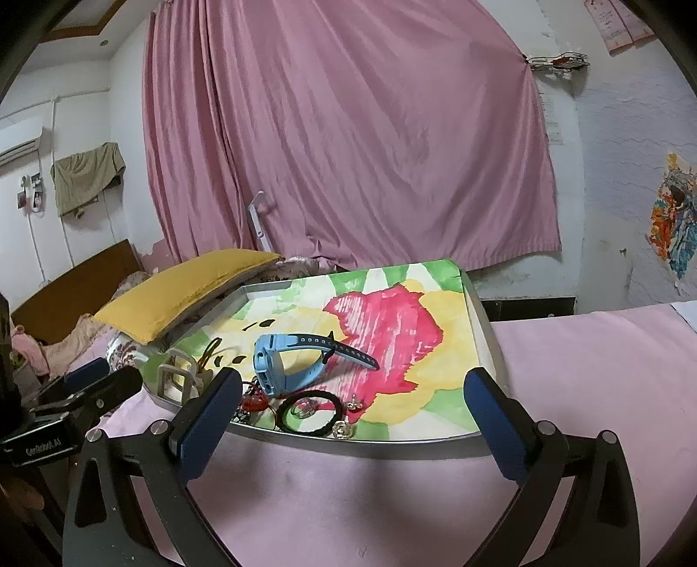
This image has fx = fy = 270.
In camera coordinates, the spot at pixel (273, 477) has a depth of 15 centimetres.
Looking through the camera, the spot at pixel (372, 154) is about 111 centimetres away.
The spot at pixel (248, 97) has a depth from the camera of 110 centimetres.
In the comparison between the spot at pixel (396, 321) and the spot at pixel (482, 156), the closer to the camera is the spot at pixel (396, 321).
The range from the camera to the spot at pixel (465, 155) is 98 centimetres.
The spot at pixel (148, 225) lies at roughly 178 centimetres from the camera.
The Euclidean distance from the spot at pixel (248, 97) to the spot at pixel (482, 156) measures 125 centimetres.
